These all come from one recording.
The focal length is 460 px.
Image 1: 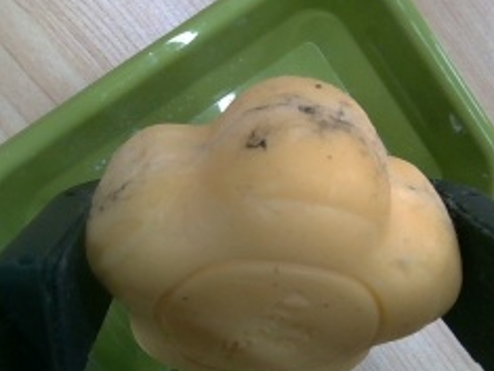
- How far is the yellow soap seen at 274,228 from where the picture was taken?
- 0.060 meters.
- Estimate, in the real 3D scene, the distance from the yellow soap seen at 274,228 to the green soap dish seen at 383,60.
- 0.097 meters.
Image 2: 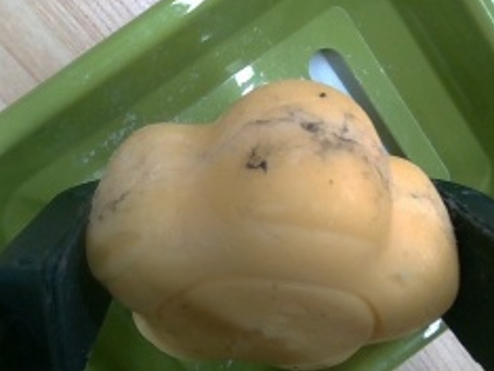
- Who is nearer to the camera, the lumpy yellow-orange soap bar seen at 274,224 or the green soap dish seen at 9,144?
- The lumpy yellow-orange soap bar.
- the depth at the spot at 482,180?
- 0.124 meters.
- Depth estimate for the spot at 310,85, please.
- 0.069 meters.
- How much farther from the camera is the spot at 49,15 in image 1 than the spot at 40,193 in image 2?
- 0.038 meters.
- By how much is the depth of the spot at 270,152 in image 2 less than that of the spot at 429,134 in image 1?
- 0.080 meters.
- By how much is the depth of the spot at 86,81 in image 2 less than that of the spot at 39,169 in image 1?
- 0.023 meters.
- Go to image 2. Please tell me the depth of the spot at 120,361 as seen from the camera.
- 0.111 meters.
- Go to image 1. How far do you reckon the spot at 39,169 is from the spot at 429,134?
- 0.113 meters.
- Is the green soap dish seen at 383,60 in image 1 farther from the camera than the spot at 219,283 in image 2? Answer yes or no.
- Yes.
